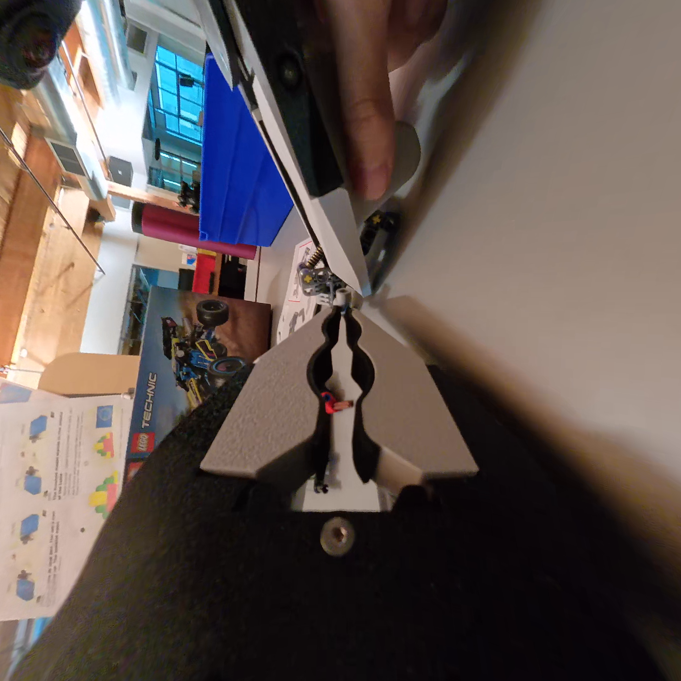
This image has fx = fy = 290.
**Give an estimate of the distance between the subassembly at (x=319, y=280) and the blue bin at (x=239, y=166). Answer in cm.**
21.0

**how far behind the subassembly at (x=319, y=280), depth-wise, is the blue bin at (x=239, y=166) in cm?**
12.9

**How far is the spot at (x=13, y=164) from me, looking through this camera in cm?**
365.5

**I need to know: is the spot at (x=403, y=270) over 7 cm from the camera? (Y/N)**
Y

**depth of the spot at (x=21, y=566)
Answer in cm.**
38.3

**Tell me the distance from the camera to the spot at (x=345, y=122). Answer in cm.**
10.6

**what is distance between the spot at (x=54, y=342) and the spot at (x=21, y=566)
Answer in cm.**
606.9

